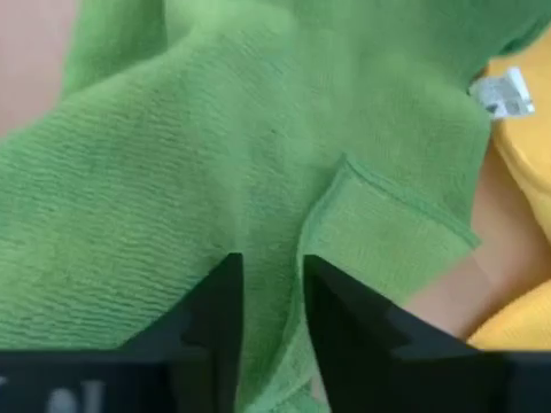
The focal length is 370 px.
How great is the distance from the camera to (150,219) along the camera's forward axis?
0.337ft

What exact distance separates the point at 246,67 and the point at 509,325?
14.4 centimetres

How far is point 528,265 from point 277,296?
0.401 feet

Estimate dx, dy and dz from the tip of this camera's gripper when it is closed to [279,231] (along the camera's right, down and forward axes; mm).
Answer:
(-1, -11, 13)

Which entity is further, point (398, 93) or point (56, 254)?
point (398, 93)

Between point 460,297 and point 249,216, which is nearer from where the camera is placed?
point 249,216

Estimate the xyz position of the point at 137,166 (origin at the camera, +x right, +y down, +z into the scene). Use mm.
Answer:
(-39, -11, 103)

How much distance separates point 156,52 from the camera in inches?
5.02

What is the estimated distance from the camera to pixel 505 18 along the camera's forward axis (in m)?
0.164

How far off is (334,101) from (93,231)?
96 mm

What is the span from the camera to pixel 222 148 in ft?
0.369

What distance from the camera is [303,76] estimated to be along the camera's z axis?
13.5 cm

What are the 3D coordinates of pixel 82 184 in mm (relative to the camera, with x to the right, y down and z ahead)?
(-54, -6, 99)

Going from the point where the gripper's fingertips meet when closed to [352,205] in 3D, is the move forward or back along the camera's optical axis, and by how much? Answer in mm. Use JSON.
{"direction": "forward", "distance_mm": 23}

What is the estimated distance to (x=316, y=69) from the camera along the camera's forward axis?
0.139m

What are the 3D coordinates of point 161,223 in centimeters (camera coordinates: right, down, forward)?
(-3.3, 0.5, 10.4)

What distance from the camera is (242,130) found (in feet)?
0.386

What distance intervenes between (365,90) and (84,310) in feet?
0.412

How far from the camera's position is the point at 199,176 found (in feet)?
0.357

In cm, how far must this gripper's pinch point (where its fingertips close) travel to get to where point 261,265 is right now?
1.2

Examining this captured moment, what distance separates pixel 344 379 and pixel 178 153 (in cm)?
7.3

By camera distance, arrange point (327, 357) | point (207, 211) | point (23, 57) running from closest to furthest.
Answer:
point (327, 357), point (207, 211), point (23, 57)

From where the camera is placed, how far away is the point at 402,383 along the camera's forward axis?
2.13 inches

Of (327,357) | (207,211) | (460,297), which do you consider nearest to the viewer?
(327,357)

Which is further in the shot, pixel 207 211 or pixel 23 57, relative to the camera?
pixel 23 57

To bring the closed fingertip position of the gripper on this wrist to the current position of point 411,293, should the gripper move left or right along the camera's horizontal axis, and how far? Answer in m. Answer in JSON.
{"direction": "right", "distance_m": 0.047}
